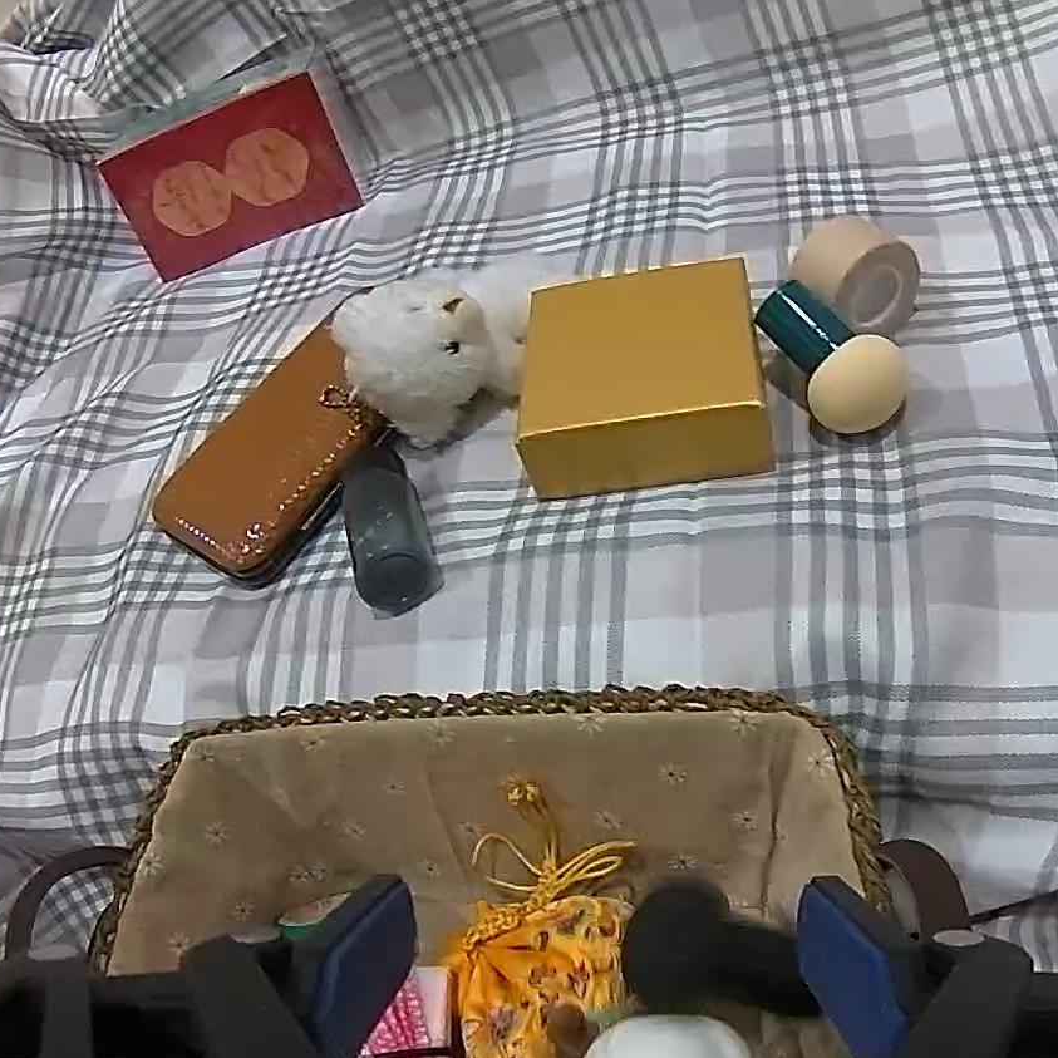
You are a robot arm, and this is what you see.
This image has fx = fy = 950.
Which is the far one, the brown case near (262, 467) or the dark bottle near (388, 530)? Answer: The brown case.
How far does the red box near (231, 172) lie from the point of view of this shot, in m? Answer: About 0.448 metres.
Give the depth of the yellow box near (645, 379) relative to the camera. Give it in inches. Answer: About 12.2 inches.
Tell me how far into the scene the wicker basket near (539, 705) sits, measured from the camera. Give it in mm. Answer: About 290 millimetres.
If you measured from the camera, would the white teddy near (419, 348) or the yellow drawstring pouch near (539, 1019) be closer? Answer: The yellow drawstring pouch.
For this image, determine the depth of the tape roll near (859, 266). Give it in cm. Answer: About 30.5 centimetres.
